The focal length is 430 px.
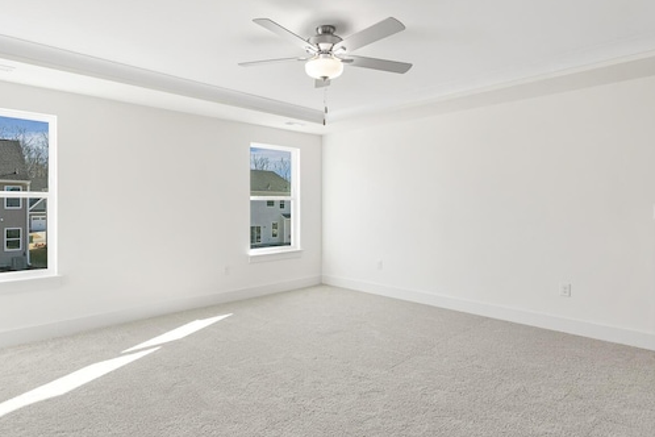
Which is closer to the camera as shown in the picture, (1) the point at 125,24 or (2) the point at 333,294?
(1) the point at 125,24

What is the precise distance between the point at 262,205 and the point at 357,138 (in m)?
1.64

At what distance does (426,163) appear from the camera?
5306mm

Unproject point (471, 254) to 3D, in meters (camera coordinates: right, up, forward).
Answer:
(1.62, -0.40, 4.98)

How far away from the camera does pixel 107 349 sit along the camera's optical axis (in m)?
3.56

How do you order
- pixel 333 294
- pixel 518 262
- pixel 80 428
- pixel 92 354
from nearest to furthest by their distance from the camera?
pixel 80 428, pixel 92 354, pixel 518 262, pixel 333 294

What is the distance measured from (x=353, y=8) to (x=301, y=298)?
380cm

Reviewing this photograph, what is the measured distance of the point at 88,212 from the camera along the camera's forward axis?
406 cm

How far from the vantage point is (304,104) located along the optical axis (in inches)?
203

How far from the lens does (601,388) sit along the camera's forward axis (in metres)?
3.03

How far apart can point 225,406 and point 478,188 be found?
3548 millimetres

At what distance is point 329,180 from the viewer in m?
6.45

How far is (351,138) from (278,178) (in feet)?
3.94

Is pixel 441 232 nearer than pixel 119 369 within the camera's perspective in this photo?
No

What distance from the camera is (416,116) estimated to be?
5203 millimetres

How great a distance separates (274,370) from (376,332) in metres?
1.31

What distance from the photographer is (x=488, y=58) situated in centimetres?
359

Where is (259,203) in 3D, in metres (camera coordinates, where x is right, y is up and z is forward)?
(-0.94, 0.21, 5.86)

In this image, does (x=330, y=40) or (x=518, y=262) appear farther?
(x=518, y=262)

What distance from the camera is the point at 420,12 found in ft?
8.86

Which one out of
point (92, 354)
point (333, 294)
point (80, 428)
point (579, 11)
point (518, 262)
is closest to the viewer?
point (80, 428)

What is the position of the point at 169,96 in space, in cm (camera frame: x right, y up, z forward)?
(-156, 120, 407)

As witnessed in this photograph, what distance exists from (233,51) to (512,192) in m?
3.18
